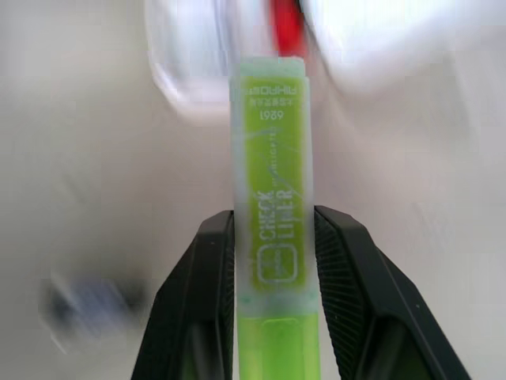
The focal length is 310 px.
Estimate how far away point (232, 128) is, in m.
0.095
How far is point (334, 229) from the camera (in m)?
0.075
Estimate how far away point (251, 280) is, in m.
0.088
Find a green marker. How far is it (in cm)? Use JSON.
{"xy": [273, 238], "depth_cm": 8.9}
